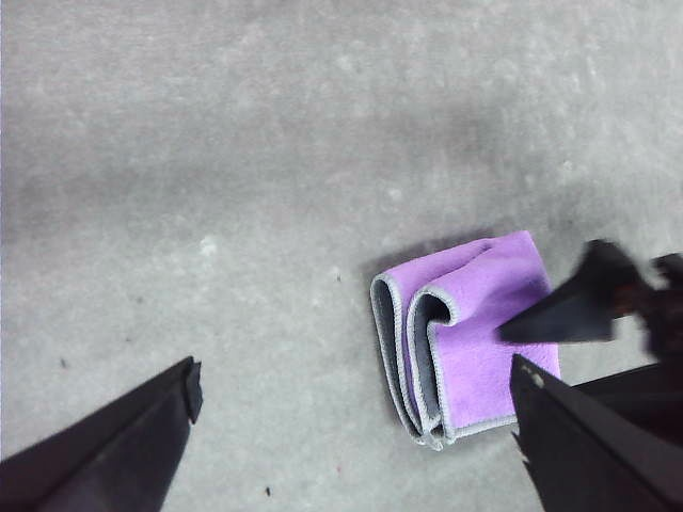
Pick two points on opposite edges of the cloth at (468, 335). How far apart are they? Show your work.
Real size ≈ 12.0 cm
Endpoints: (442, 251), (497, 425)
Apparent size = √((497 − 442)² + (425 − 251)²) = 182 px
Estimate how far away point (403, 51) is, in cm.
33.5
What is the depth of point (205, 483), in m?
0.254
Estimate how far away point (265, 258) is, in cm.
27.8
